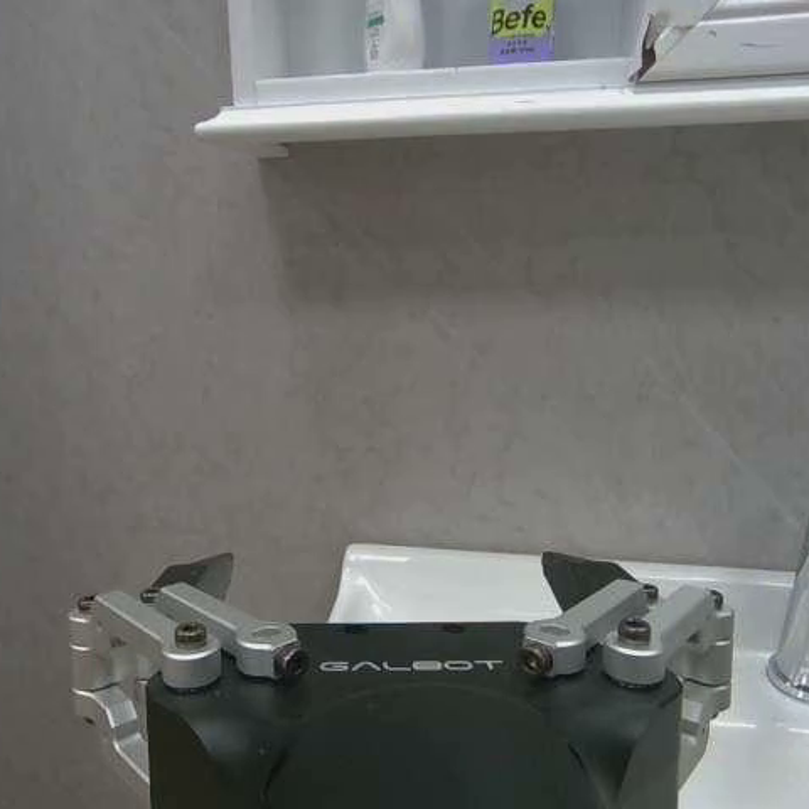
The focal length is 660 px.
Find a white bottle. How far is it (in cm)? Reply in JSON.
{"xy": [395, 46], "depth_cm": 45.9}
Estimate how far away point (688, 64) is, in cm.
39.9
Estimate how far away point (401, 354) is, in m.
0.597
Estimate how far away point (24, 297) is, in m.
0.654
